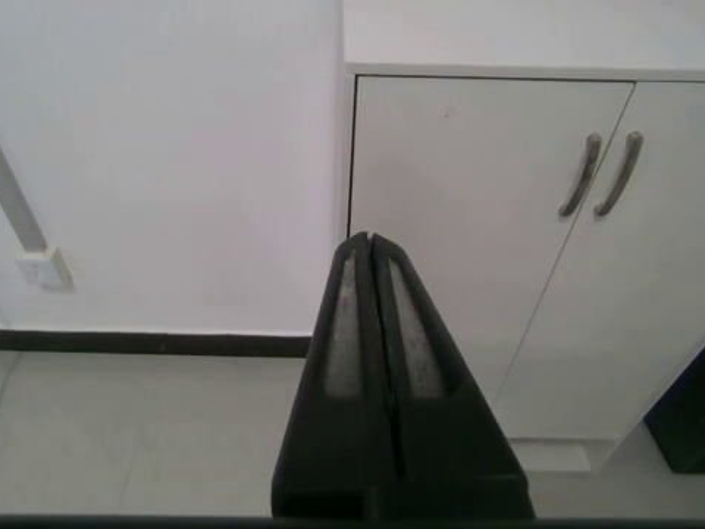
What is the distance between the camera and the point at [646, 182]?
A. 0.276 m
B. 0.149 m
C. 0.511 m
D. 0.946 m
C.

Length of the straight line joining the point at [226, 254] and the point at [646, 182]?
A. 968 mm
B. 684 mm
B.

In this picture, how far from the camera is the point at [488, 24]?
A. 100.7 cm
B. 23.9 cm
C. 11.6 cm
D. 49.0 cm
D.

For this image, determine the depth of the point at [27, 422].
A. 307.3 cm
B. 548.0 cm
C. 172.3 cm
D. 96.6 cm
D.

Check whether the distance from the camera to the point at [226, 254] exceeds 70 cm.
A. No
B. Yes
B.

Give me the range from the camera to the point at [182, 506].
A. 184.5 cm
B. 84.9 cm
B.

